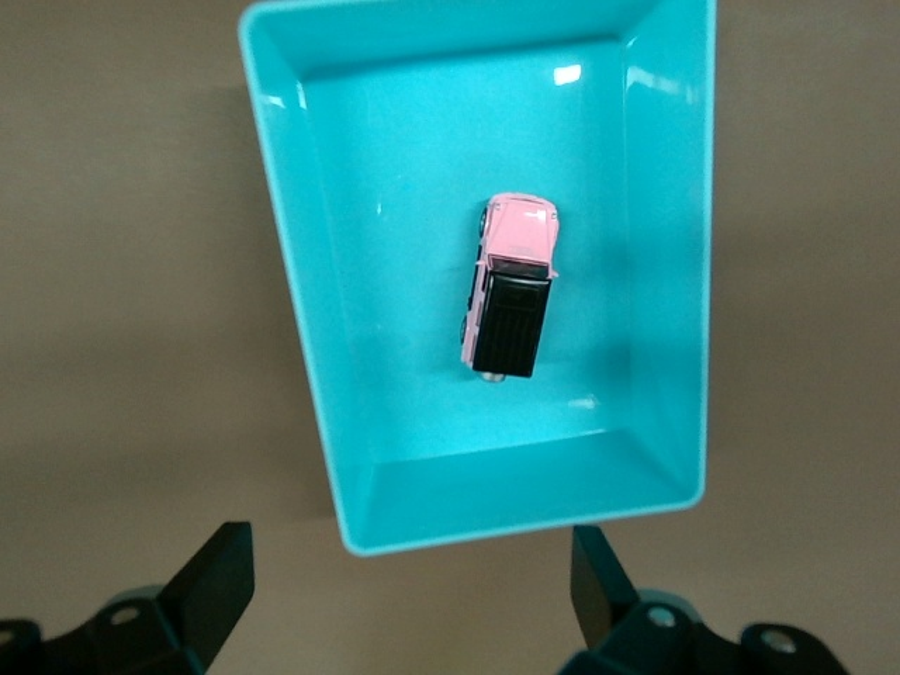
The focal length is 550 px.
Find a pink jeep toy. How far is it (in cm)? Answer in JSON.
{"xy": [521, 224], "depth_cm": 36.1}
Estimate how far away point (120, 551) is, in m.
0.45
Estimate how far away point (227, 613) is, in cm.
13.4
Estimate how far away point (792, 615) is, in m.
0.52
